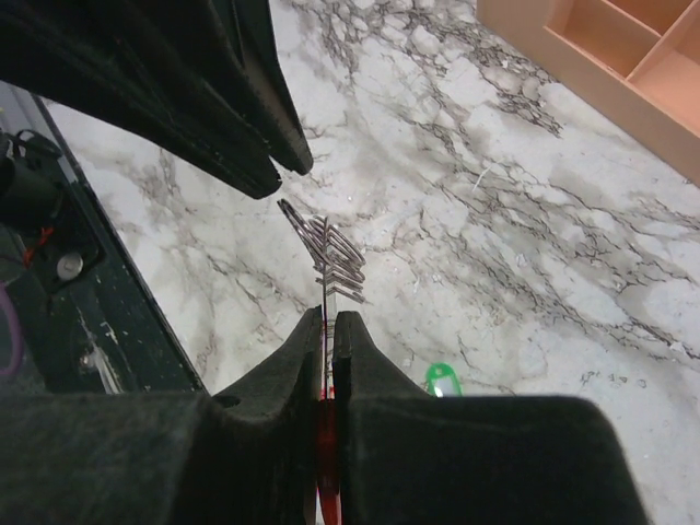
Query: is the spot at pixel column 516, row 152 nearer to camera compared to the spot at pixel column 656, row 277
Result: no
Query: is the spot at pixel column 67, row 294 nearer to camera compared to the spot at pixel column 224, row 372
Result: no
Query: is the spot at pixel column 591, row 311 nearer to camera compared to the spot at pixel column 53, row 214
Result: yes
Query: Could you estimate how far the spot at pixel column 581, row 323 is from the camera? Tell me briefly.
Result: About 12.7 in.
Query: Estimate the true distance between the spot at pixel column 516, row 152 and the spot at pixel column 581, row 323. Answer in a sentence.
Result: It's about 6.0 in.
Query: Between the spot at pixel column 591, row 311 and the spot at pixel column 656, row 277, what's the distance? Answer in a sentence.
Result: It's about 2.2 in.
